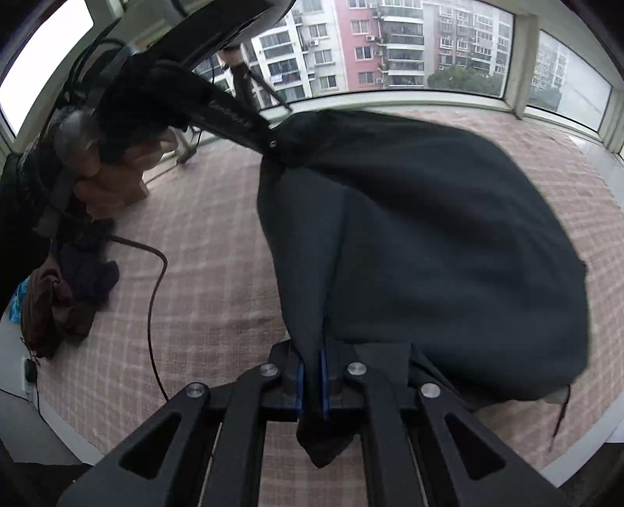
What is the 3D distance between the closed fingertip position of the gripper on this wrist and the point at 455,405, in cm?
8.6

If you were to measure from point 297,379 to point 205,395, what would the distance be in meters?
0.034

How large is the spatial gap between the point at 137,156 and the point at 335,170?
151mm

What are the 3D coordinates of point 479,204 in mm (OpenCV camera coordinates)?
(142, -48, 161)

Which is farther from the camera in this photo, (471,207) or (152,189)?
(152,189)

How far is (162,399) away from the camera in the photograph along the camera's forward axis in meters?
0.228

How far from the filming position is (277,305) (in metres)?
0.264

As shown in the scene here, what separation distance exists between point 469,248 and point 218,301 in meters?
0.275

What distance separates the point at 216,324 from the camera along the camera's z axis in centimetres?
26.7

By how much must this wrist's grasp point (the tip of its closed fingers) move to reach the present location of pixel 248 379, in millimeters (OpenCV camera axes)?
(-24, 6, -51)

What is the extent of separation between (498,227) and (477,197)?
3.1cm

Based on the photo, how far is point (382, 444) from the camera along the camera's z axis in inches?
1.83

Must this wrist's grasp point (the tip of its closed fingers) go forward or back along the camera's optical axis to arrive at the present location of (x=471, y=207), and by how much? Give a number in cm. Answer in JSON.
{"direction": "forward", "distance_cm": 3.2}

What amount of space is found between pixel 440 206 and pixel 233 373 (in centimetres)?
25.7

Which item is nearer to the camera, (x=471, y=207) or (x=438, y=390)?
(x=438, y=390)

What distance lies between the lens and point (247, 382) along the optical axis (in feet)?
0.250

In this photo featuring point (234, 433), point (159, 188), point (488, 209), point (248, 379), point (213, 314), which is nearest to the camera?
point (234, 433)

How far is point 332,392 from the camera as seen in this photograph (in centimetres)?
7.4

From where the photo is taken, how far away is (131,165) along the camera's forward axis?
0.411 ft

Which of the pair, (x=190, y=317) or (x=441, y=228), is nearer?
(x=441, y=228)

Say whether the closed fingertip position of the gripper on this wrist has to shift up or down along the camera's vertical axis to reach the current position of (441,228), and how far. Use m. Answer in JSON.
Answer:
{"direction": "up", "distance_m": 0.063}

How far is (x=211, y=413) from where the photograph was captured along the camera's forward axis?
0.063m

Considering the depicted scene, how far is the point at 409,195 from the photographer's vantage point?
171mm

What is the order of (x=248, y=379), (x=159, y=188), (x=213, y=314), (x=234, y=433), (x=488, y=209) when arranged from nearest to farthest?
(x=234, y=433), (x=248, y=379), (x=488, y=209), (x=213, y=314), (x=159, y=188)

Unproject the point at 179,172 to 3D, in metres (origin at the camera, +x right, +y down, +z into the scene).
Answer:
(-0.303, -0.208, 0.471)

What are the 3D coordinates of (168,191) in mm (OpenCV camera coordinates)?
(-310, -154, 443)

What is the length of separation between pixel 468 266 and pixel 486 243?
3.0 centimetres
